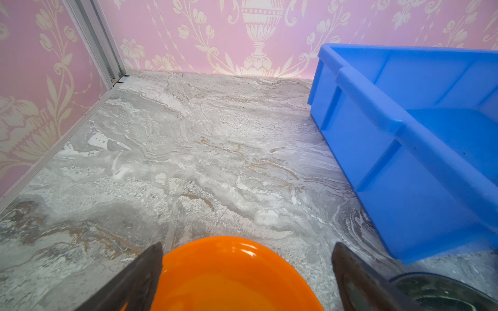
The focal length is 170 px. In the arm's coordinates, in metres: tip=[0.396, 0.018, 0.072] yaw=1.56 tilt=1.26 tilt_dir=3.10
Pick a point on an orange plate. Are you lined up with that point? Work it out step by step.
Orange plate: pixel (228, 277)
Going straight down, the gripper lands at: (242, 276)
Error right in the picture ~ -0.010 m
Error up in the picture ~ 0.000 m
Picture right, in the arm's axes = (cos(yaw), sin(yaw)) = (cos(1.56), sin(1.56)) = (0.011, 1.000)
Picture up, in the arm's axes = (-sin(yaw), cos(yaw)) = (-1.000, 0.011)
Move = error right * picture right + error up * picture up = -0.010 * (0.011, 1.000) + 0.000 * (-1.000, 0.011) = (0.000, -0.010) m
Target = tip + move = (0.396, 0.018) + (0.000, -0.010) = (0.396, 0.008) m
Distance to move = sqrt(0.000**2 + (-0.010)**2) = 0.010 m
Lined up (within 0.02 m)? 0.010 < 0.02, so yes
